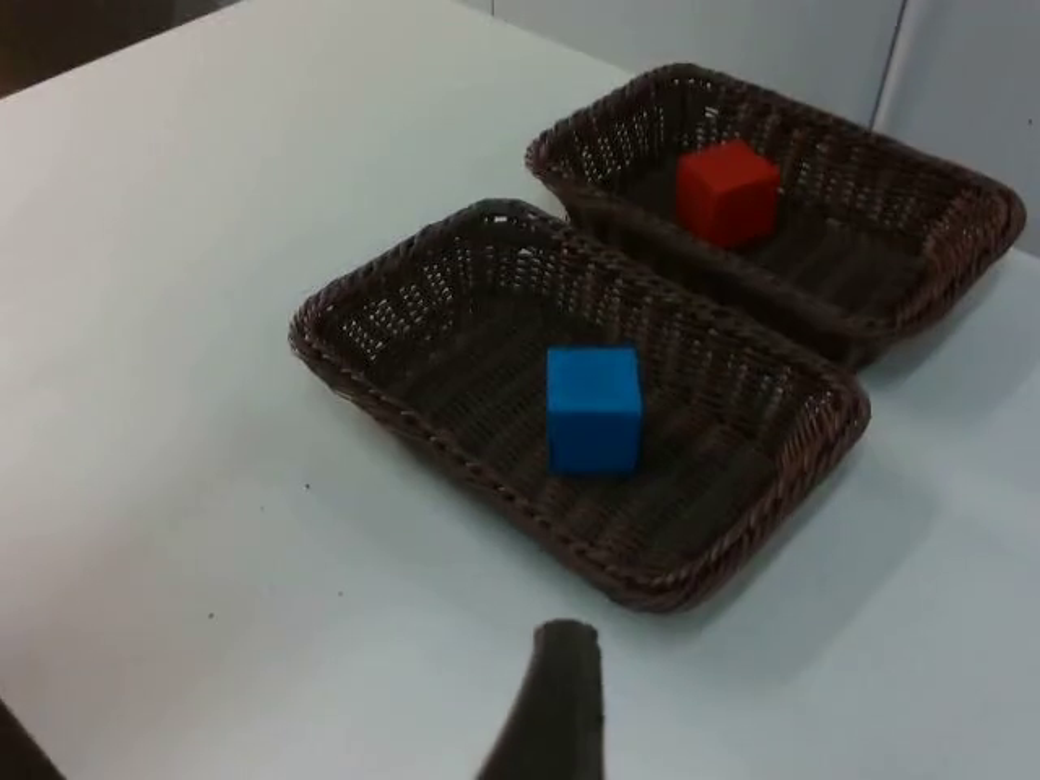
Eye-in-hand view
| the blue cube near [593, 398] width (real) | 0.049 metres. |
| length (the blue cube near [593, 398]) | 0.069 metres. |
